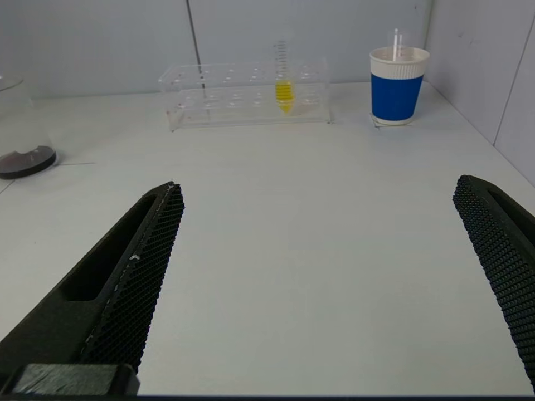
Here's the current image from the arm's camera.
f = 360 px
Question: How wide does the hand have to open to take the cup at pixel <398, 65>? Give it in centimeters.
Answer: 6.4 cm

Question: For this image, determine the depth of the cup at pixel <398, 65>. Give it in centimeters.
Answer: 45.3 cm

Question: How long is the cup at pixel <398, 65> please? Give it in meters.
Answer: 0.107 m

